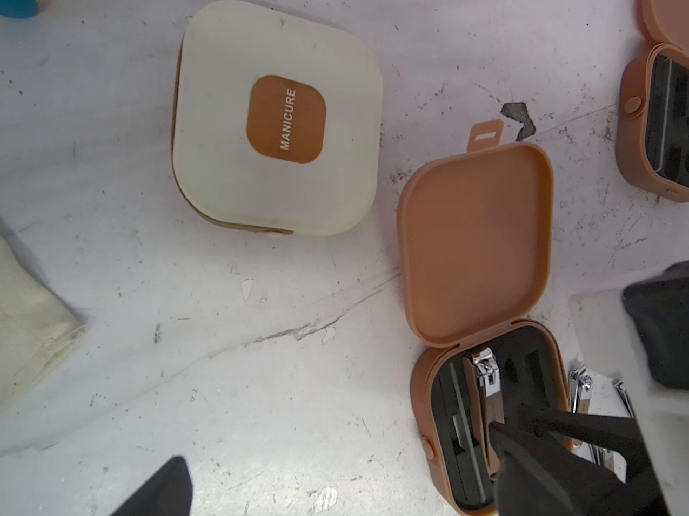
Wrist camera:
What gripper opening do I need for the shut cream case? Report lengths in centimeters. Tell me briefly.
Just about 10.7 cm.
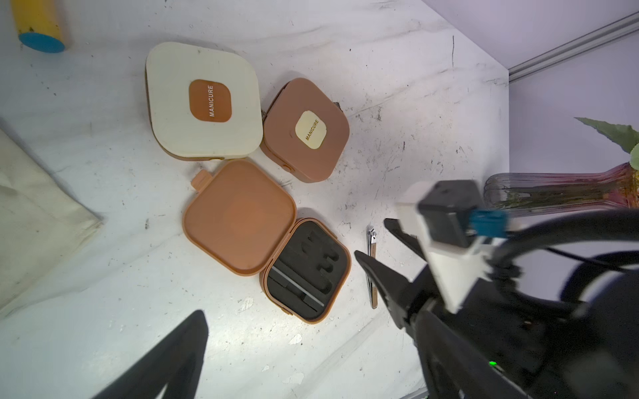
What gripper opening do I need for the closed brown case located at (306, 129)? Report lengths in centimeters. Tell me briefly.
Just about 10.8 cm.
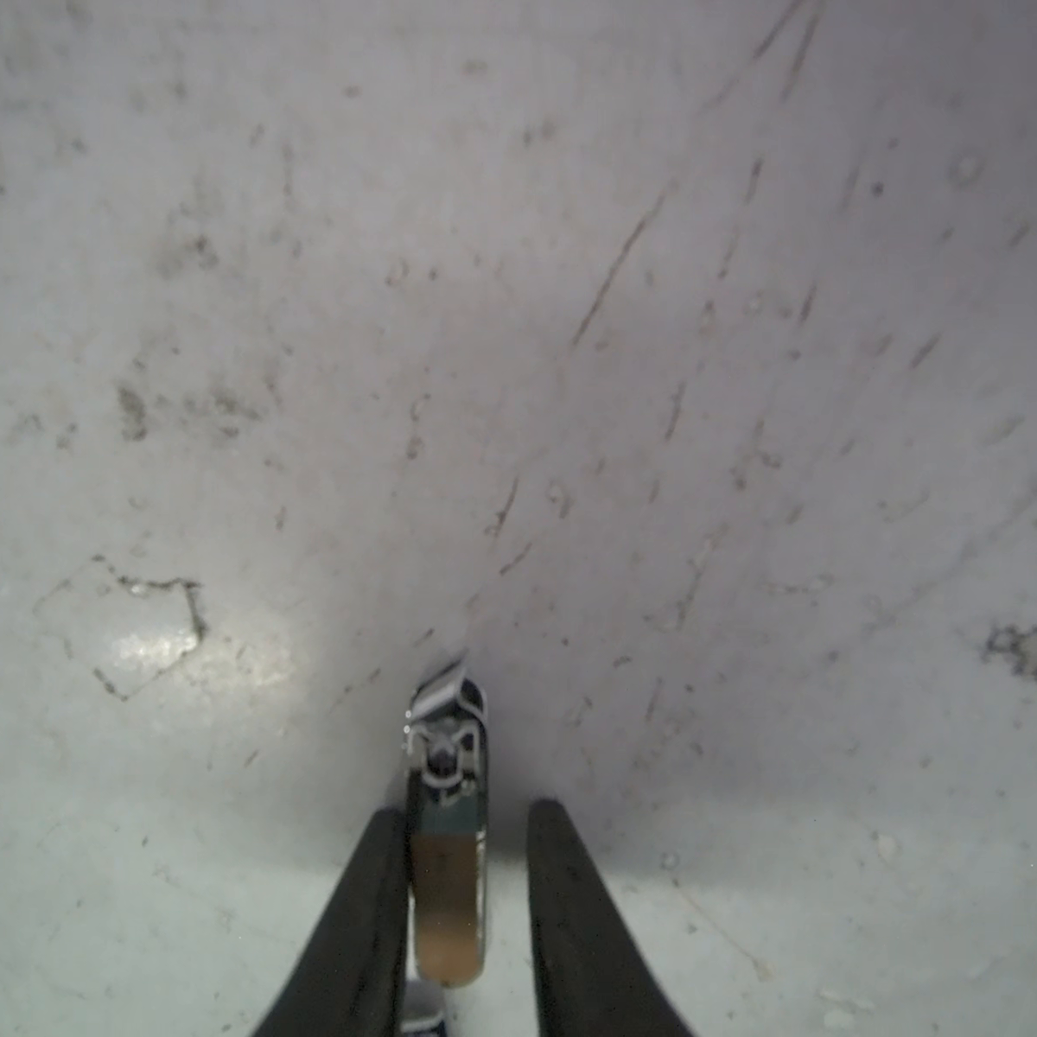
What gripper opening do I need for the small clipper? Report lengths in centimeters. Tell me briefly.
Just about 1.2 cm.
